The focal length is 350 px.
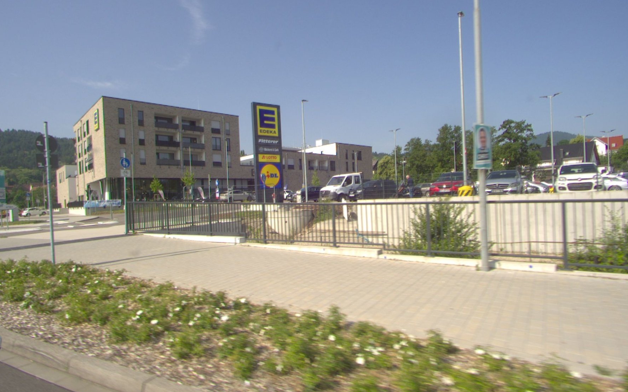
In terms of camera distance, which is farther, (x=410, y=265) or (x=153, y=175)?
(x=153, y=175)

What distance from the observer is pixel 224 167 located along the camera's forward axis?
2657 inches

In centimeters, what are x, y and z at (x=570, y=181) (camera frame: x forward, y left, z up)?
(1432, -1045, 57)

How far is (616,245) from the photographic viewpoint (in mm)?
10185

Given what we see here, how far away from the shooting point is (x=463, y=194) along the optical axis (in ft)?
50.9

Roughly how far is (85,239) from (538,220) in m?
17.4

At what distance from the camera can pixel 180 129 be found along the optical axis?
61715 mm

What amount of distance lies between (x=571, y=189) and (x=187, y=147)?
5915 centimetres

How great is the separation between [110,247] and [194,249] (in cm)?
285

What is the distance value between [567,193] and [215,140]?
61.7 m

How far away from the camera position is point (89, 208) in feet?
165

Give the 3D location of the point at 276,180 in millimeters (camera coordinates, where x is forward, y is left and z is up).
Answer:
(28806, 3157, 1240)

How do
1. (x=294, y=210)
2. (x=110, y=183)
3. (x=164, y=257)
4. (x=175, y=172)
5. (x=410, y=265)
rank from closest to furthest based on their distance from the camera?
(x=410, y=265) → (x=164, y=257) → (x=294, y=210) → (x=175, y=172) → (x=110, y=183)

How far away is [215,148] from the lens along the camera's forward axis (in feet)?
220

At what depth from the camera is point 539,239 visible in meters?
13.8

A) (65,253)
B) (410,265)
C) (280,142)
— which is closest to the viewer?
(410,265)

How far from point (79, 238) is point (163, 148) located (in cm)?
5072

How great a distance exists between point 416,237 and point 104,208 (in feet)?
170

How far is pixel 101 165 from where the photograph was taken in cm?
5604

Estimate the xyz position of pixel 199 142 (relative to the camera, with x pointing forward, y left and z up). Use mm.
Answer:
(66578, 22035, 9764)

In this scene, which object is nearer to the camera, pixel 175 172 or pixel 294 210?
pixel 294 210

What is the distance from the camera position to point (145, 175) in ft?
188

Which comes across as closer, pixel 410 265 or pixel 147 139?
pixel 410 265
